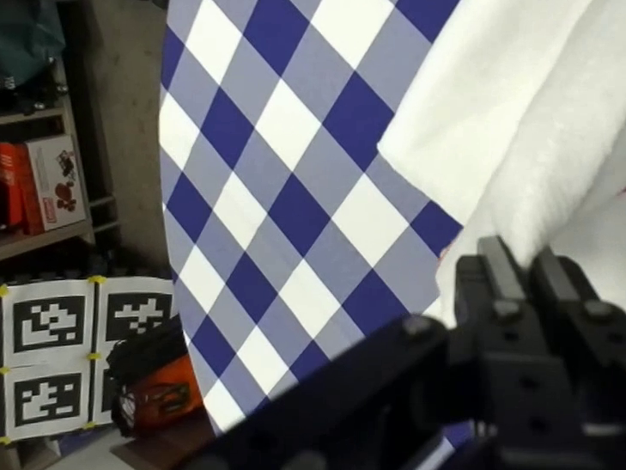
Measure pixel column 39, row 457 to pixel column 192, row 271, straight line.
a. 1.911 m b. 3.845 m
a
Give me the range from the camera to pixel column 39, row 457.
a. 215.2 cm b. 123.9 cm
a
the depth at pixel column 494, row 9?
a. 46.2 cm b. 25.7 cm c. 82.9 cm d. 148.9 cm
b
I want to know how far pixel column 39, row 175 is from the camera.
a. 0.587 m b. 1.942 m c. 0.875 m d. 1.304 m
b
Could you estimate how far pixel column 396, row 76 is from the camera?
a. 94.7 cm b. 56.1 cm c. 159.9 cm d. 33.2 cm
d
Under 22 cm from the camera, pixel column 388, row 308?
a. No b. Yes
a
